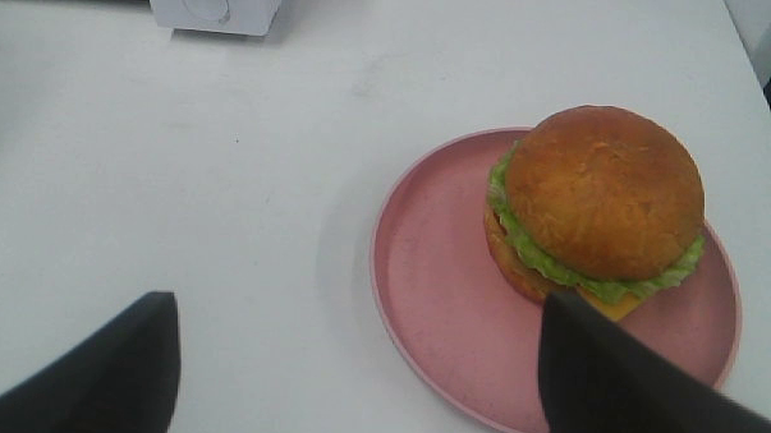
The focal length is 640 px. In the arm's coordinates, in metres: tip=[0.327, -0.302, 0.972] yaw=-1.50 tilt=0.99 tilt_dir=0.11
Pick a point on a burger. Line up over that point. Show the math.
Burger: at (599, 207)
Going straight down, the gripper lands: below the image
Offset right in the image ≈ 0.108 m
Offset up in the image ≈ 0.116 m
Image right, in the arm's axes = (cos(yaw), sin(yaw)) = (cos(-1.50), sin(-1.50)) = (0.071, -0.997)
Image up, in the arm's axes = (-sin(yaw), cos(yaw)) = (0.997, 0.071)
Move = offset right * image right + offset up * image up = 0.108 * (0.071, -0.997) + 0.116 * (0.997, 0.071) = (0.123, -0.099) m
New position = tip + move = (0.327, -0.302) + (0.123, -0.099) = (0.450, -0.401) m
Distance to move = sqrt(0.123^2 + (-0.099)^2) = 0.158 m
Lined up before moving (within 0.02 m)? 0.158 >= 0.02, so no
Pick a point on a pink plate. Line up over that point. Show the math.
Pink plate: at (453, 296)
Going straight down, the gripper lands: below the image
Offset right in the image ≈ 0.048 m
Offset up in the image ≈ 0.113 m
Image right, in the arm's axes = (cos(yaw), sin(yaw)) = (cos(-1.50), sin(-1.50)) = (0.071, -0.997)
Image up, in the arm's axes = (-sin(yaw), cos(yaw)) = (0.997, 0.071)
Move = offset right * image right + offset up * image up = 0.048 * (0.071, -0.997) + 0.113 * (0.997, 0.071) = (0.116, -0.040) m
New position = tip + move = (0.327, -0.302) + (0.116, -0.040) = (0.443, -0.342) m
Distance to move = sqrt(0.116^2 + (-0.040)^2) = 0.123 m
Lined up before moving (within 0.02 m)? 0.123 >= 0.02, so no
